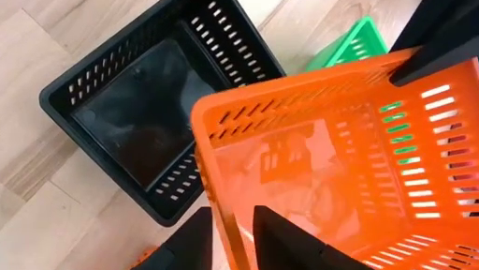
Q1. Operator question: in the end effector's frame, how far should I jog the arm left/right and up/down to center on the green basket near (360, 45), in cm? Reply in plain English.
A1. The in-plane displacement from the gripper axis to the green basket near (360, 45) amounts to 14.8 cm to the right and 6.2 cm up.

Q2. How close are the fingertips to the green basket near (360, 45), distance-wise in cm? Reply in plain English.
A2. Close to 28.1 cm.

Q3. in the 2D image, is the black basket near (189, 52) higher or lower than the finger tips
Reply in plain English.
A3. In the 2D image, the black basket near (189, 52) appears higher than the finger tips.

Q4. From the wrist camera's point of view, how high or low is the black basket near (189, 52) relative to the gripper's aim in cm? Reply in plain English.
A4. About 5.5 cm up.

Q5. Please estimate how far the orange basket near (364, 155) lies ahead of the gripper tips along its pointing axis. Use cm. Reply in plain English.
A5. Around 9.0 cm to go.

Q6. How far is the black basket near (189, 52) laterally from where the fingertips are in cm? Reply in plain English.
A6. 2.1 cm to the left to line up with the black basket near (189, 52).

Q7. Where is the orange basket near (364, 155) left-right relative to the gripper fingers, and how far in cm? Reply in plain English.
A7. Probably 9.4 cm to the right.

